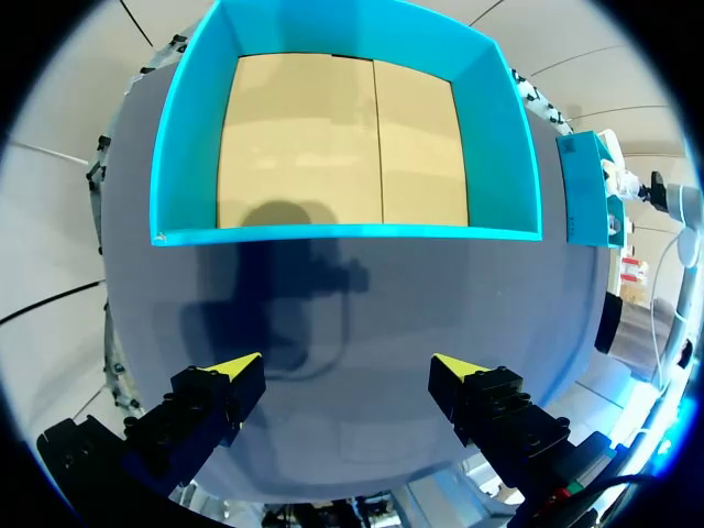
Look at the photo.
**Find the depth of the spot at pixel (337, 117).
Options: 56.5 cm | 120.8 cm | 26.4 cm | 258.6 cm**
26.4 cm

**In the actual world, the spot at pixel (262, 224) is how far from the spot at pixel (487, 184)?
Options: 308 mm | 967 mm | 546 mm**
308 mm

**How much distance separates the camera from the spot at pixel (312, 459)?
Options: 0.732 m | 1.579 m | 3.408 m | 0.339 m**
0.339 m

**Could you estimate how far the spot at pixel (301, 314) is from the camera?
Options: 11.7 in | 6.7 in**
11.7 in

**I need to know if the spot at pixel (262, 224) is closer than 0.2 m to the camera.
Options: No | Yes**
No

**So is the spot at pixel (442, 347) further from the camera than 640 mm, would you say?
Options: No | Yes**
No

